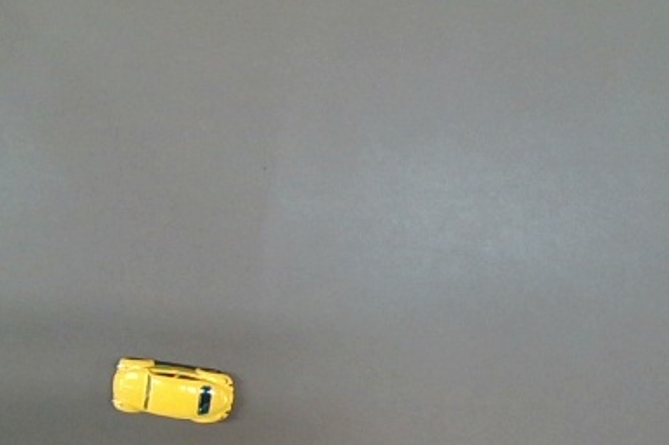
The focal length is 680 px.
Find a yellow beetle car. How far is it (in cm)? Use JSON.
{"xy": [155, 388], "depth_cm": 56.7}
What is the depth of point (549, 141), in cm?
59.1
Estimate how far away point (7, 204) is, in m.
0.60
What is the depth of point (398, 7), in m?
0.58
